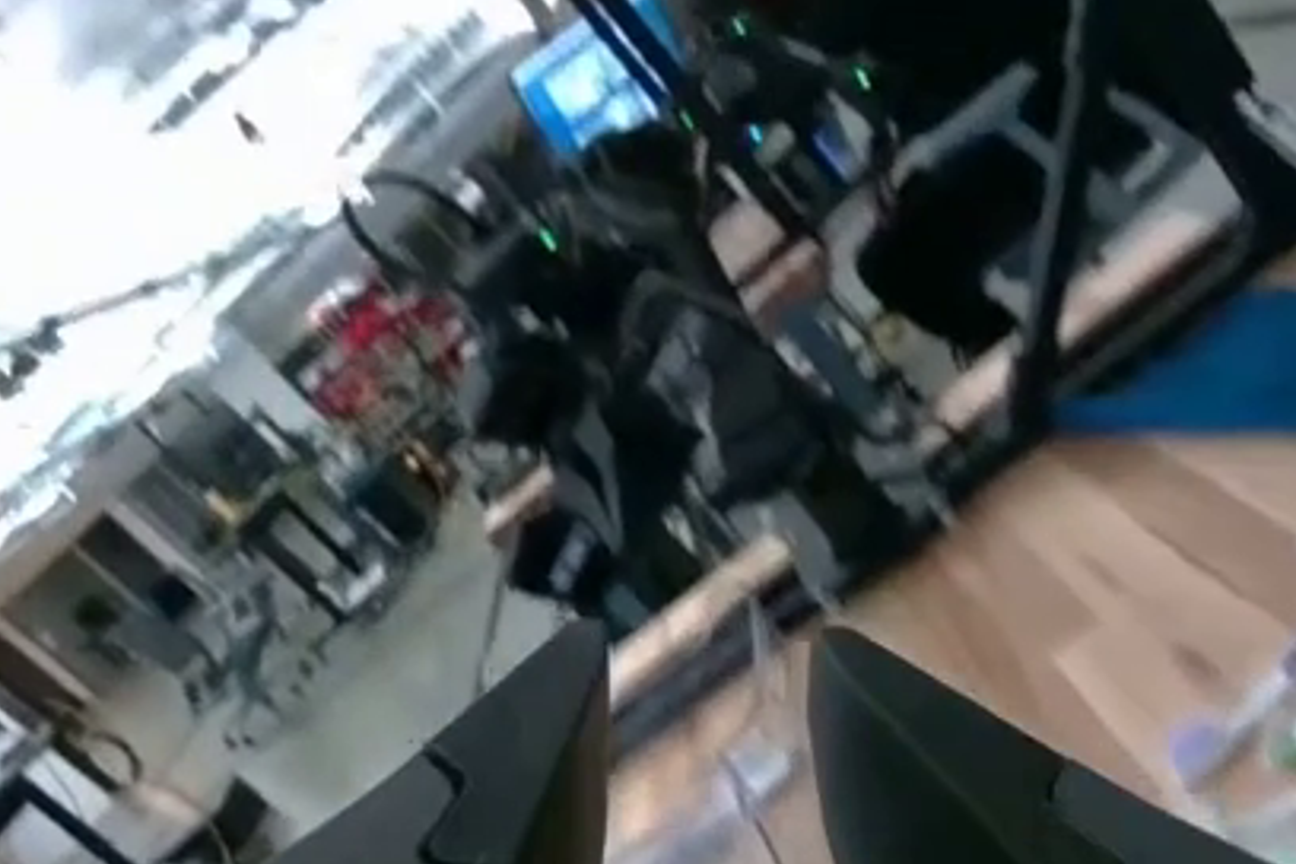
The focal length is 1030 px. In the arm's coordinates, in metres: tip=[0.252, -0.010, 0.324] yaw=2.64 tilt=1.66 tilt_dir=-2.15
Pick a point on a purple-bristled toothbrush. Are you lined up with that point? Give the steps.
Purple-bristled toothbrush: at (1205, 744)
Going straight down, the gripper lands: below the picture
Gap right in the picture: about 0.081 m
Gap up in the picture: about 0.319 m
Picture right, in the arm's axes = (cos(yaw), sin(yaw)) = (cos(2.64), sin(2.64)) = (-0.877, 0.481)
Picture up, in the arm's axes = (-sin(yaw), cos(yaw)) = (-0.481, -0.877)
Move = gap right * picture right + gap up * picture up = 0.081 * (-0.877, 0.481) + 0.319 * (-0.481, -0.877) = (-0.224, -0.241) m
Goal = tip + move = (0.252, -0.010) + (-0.224, -0.241) = (0.028, -0.251) m
Distance to move = sqrt((-0.224)^2 + (-0.241)^2) = 0.329 m
Lined up (within 0.02 m)? 0.329 >= 0.02, so no
